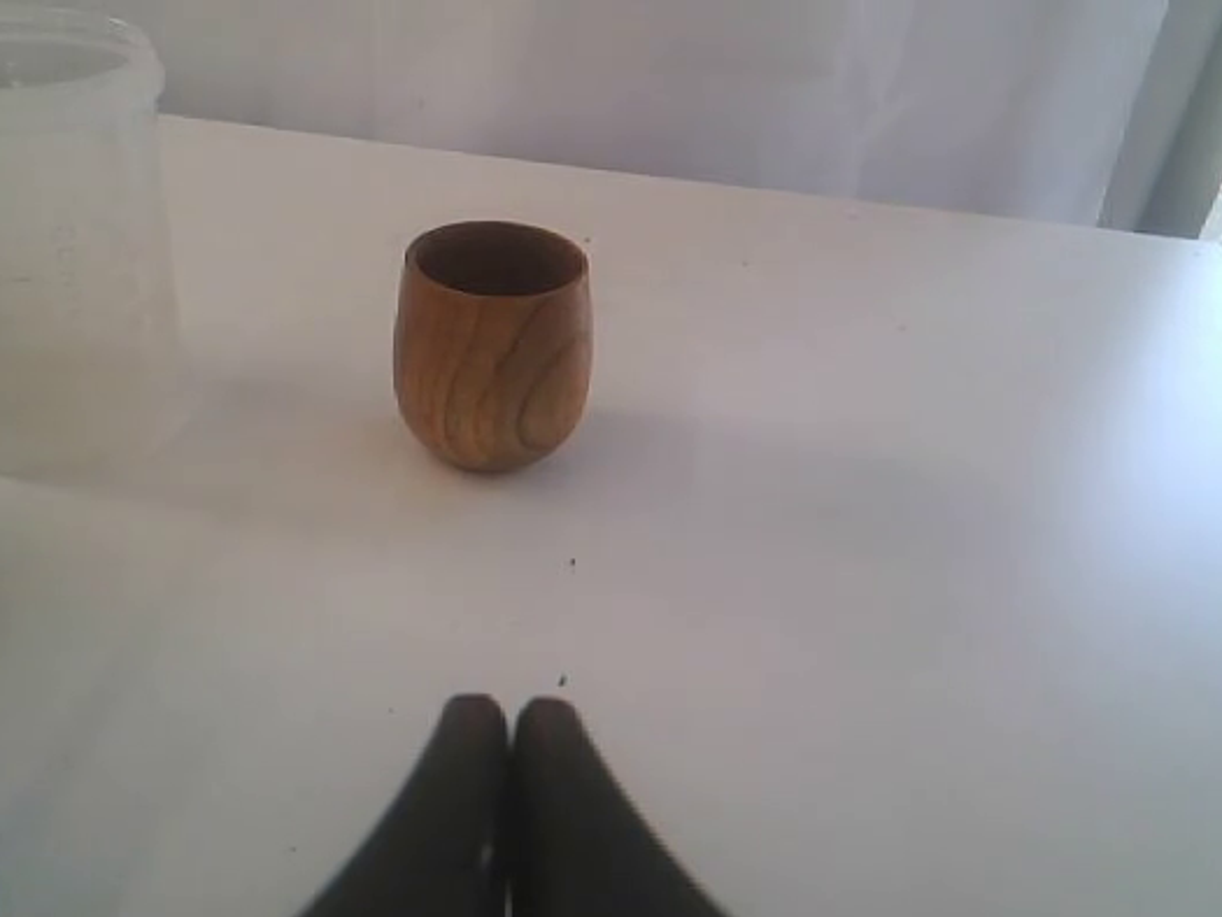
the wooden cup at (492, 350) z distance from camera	39.6 cm
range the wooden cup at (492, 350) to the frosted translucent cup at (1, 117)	16.7 cm
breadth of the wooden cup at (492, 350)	7.1 cm
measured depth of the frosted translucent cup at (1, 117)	34.5 cm
